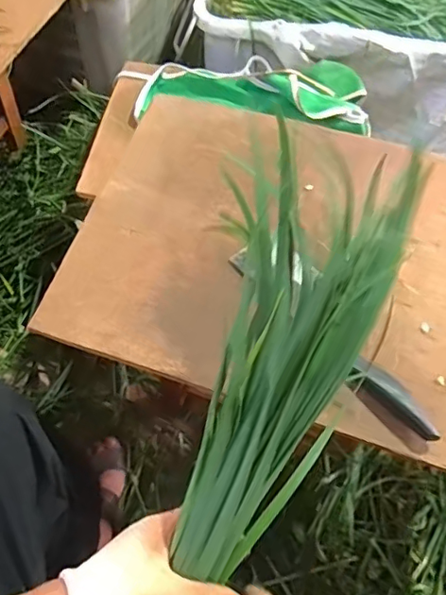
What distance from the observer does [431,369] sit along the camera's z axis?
609 millimetres

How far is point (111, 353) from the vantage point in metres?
0.586

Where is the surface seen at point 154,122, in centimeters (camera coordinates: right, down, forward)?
(-10.2, -25.5, 77.2)

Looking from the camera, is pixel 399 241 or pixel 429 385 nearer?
pixel 399 241

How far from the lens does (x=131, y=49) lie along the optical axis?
48.06 inches

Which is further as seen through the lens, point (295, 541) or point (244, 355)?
point (295, 541)

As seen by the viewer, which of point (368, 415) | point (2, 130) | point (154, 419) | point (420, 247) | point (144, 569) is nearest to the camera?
point (144, 569)

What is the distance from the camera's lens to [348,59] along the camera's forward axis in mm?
1056

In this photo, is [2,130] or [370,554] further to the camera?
[2,130]

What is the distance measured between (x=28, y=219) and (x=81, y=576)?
2.629 feet

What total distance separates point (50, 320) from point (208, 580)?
0.336 meters

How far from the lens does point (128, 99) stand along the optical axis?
1012mm

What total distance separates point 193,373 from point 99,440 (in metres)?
0.409

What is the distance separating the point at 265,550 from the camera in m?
0.827

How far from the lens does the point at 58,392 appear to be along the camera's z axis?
0.979 meters

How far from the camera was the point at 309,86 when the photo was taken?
3.133ft

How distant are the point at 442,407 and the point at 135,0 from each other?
1030 millimetres

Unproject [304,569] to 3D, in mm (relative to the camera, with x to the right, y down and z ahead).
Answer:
(121, 413, 827)

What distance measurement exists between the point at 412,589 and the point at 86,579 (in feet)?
2.166

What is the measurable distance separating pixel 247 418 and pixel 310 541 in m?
0.557

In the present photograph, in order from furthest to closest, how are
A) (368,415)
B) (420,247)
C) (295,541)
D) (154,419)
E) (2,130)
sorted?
(2,130)
(154,419)
(295,541)
(420,247)
(368,415)

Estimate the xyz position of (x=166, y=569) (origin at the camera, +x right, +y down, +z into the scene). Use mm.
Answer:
(-41, 193, 377)

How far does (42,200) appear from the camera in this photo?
104.8 centimetres
